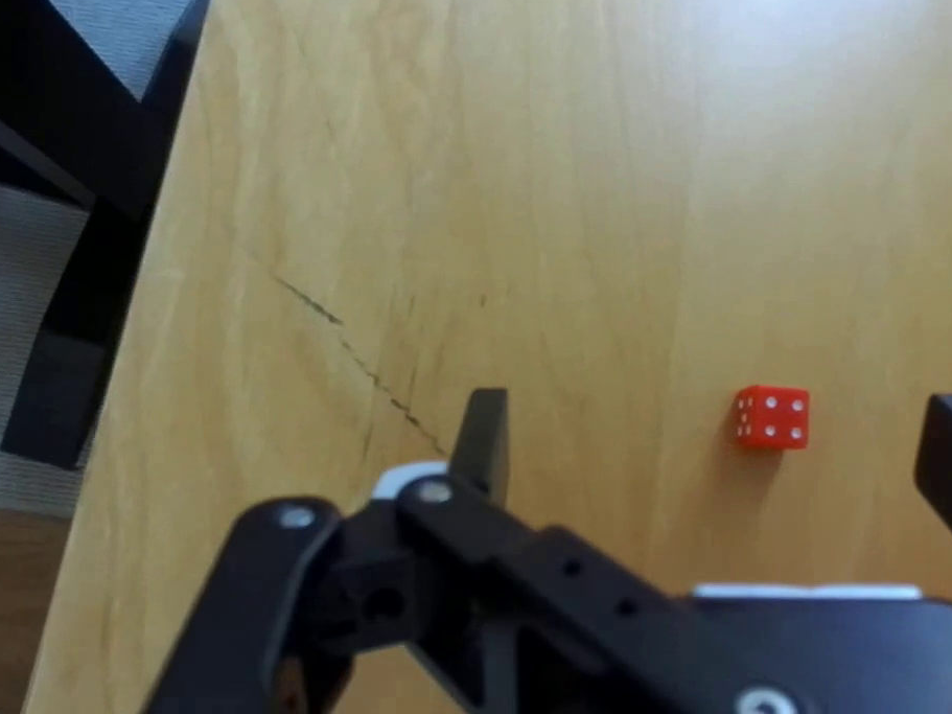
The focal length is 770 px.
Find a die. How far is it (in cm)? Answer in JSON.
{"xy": [772, 416], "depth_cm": 20.1}
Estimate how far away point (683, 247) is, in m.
0.221
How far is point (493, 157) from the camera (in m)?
0.220
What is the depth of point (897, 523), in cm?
21.3
